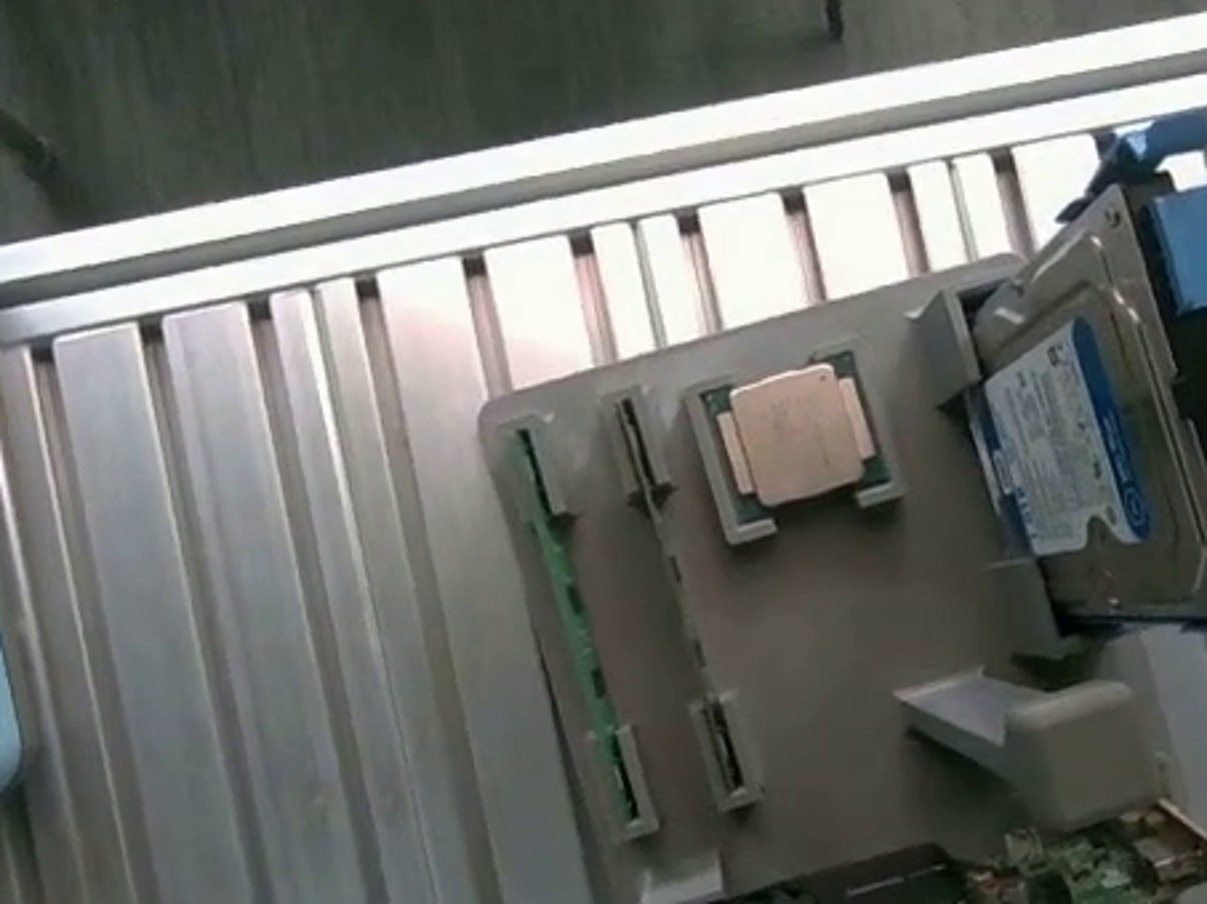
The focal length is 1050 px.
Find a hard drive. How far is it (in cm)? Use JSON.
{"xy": [1133, 438], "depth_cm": 25.4}
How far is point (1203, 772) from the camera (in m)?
0.385
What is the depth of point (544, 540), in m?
0.348
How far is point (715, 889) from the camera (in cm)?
33.6
